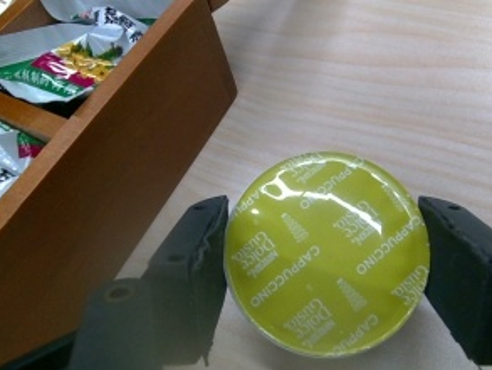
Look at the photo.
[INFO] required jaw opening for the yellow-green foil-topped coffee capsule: 5 cm
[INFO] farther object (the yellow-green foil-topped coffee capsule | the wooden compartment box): The wooden compartment box
